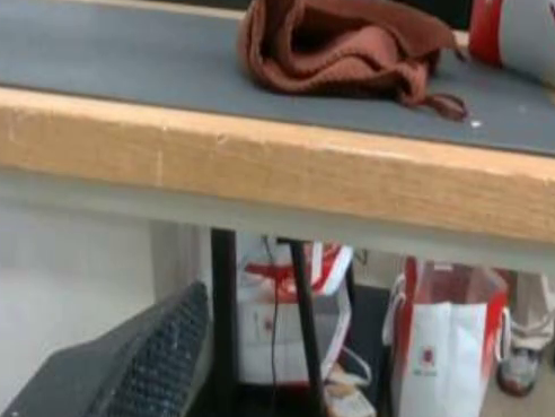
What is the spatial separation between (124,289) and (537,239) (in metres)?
0.992

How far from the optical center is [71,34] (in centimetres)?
48.4

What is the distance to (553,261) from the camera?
258mm

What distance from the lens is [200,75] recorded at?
1.237 feet

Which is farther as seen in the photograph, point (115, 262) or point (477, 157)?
point (115, 262)

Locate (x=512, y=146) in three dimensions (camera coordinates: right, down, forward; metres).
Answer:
(0.123, -0.025, 0.273)

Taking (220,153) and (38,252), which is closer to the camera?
(220,153)

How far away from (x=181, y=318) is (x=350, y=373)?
4.322 ft

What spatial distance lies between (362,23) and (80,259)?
0.887m

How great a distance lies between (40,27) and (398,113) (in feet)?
1.086

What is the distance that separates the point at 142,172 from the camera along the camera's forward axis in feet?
0.955

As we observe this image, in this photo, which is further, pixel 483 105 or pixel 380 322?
pixel 380 322

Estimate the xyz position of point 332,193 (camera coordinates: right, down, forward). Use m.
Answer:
(0.028, -0.005, 0.271)

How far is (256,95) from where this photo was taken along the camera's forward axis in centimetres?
33.6

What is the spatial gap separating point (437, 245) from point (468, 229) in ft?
0.067

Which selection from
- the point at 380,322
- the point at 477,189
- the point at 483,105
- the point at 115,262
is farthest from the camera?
the point at 380,322

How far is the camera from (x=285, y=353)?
51.42 inches

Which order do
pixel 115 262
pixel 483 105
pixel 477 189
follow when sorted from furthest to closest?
pixel 115 262 > pixel 483 105 > pixel 477 189

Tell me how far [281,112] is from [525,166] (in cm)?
13.1

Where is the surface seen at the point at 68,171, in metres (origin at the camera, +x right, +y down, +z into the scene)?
(-0.100, -0.013, 0.297)

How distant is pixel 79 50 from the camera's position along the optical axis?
42.5 centimetres

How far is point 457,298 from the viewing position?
1.269 meters

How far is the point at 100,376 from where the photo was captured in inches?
3.36
